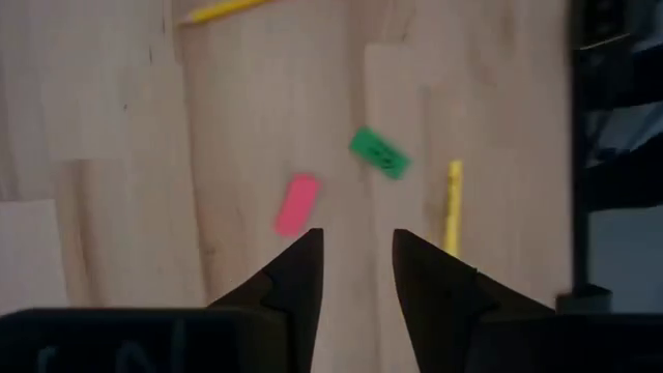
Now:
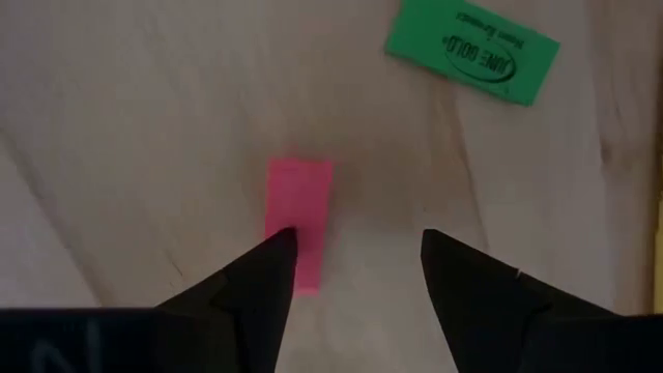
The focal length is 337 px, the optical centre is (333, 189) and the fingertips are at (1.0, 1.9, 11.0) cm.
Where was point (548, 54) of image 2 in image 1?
[407, 161]
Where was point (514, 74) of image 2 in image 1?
[393, 166]
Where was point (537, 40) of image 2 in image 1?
[402, 156]
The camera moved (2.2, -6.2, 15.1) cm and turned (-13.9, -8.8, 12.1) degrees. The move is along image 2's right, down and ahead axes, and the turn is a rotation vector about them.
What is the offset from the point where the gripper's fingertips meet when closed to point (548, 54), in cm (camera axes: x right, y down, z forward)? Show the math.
Same point in image 1: (407, 161)
Lens distortion: small
With the camera's turn undone = (407, 161) rotated by (13.9, 8.8, -12.1) degrees = (452, 49)
Disparity in x = 452 − 548 = -96 px
Pixels from centre = 452 − 333 = 119 px
Depth = (focal length × move right − pixels from centre × move ahead) ÷ disparity = (337 × 2.2 − 119 × 15.1) ÷ (-96) = (741.4 − 1796.9) ÷ (-96) = -1055.5 ÷ (-96) = 11.0 cm
Right of the camera = (x − centre x) × depth ÷ focal length = (548 − 333) × 11.0 ÷ 337 = 7.0 cm
Down from the camera = (y − centre y) × depth ÷ focal length = (54 − 189) × 11.0 ÷ 337 = -4.4 cm
From the fingertips = (right, down, depth) − fingertips = (7.0, -4.4, 11.0) − (1.0, 1.9, 11.0) = (6.0, -6.3, 0.0) cm
Is that point where the fingertips would close? no
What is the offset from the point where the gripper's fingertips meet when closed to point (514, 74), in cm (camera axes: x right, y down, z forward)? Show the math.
Same point in image 1: (393, 166)
Lens distortion: small
With the camera's turn undone = (393, 166) rotated by (13.9, 8.8, -12.1) degrees = (437, 59)
Disparity in x = 437 − 514 = -77 px
Pixels from centre = 437 − 333 = 104 px
Depth = (focal length × move right − pixels from centre × move ahead) ÷ disparity = (337 × 2.2 − 104 × 15.1) ÷ (-77) = (741.4 − 1570.4) ÷ (-77) = -829 ÷ (-77) = 10.8 cm
Right of the camera = (x − centre x) × depth ÷ focal length = (514 − 333) × 10.8 ÷ 337 = 5.8 cm
Down from the camera = (y − centre y) × depth ÷ focal length = (74 − 189) × 10.8 ÷ 337 = -3.7 cm
From the fingertips = (right, down, depth) − fingertips = (5.8, -3.7, 10.8) − (1.0, 1.9, 11.0) = (4.8, -5.6, -0.2) cm
Is that point where the fingertips would close? no
